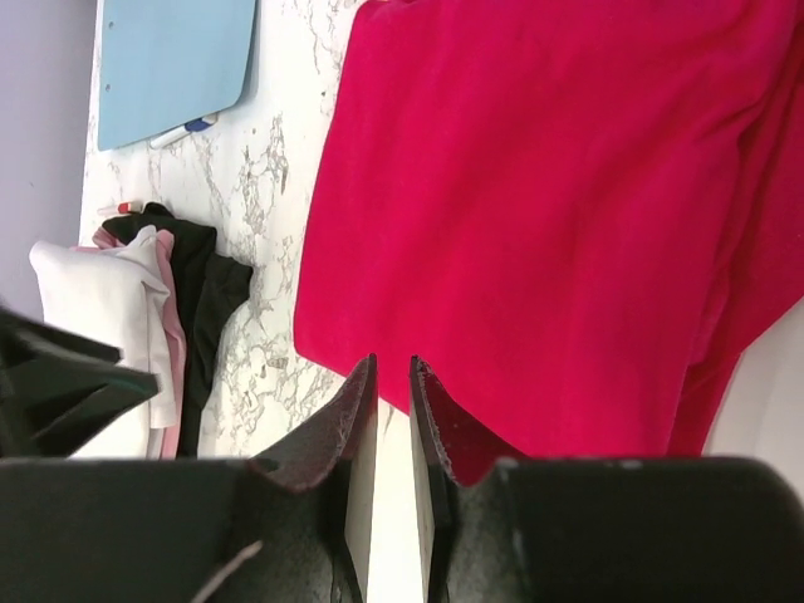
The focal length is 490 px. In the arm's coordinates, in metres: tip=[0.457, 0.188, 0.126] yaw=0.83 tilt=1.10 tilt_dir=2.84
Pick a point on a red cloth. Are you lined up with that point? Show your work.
Red cloth: pixel (557, 212)
Going straight down, the gripper lands at: (520, 360)
Gap right in the picture ≈ 0.021 m
Gap up in the picture ≈ 0.060 m
Picture right, in the arm's axes = (cos(yaw), sin(yaw)) = (cos(0.83), sin(0.83)) = (0.675, 0.738)
Picture up, in the arm's axes = (-sin(yaw), cos(yaw)) = (-0.738, 0.675)
Move = gap right × picture right + gap up × picture up = 0.021 × (0.675, 0.738) + 0.060 × (-0.738, 0.675) = (-0.030, 0.056) m
Goal = tip + move = (0.457, 0.188) + (-0.030, 0.056) = (0.427, 0.244) m
Distance to move = √((-0.030)² + 0.056²) = 0.064 m
Lined up (within 0.02 m)? 0.064 ≥ 0.02, so no
